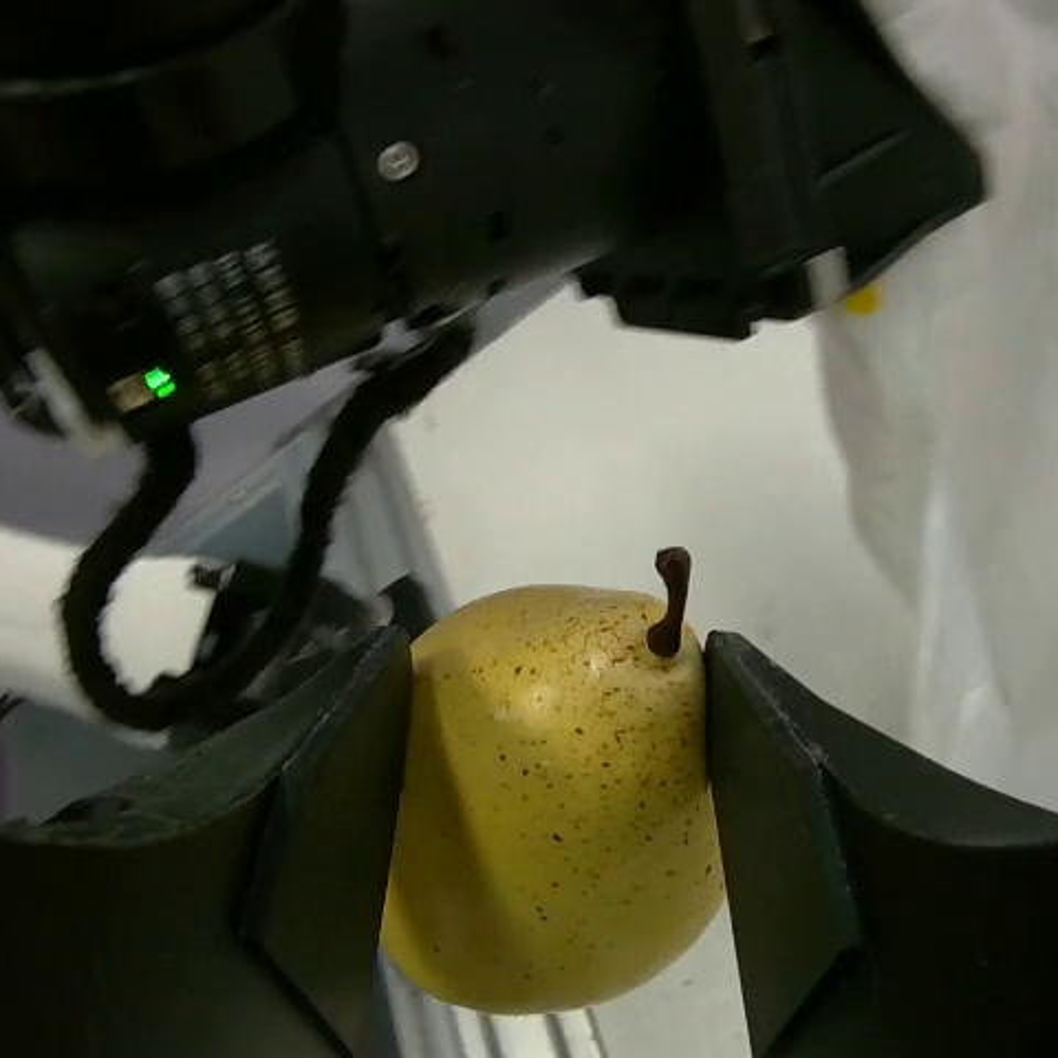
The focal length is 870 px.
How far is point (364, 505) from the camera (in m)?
0.554
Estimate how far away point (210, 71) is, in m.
0.094
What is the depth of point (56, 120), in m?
0.090
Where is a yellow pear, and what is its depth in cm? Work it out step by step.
Pixel: (556, 858)
Endpoints: (524, 589), (562, 1008)
Apparent size = sqrt((562 - 524)**2 + (1008 - 589)**2) = 421 px
Real size ~ 6.4 cm
Depth = focal length * real size / apparent size = 870 * 6.4 / 421 = 13.2 cm
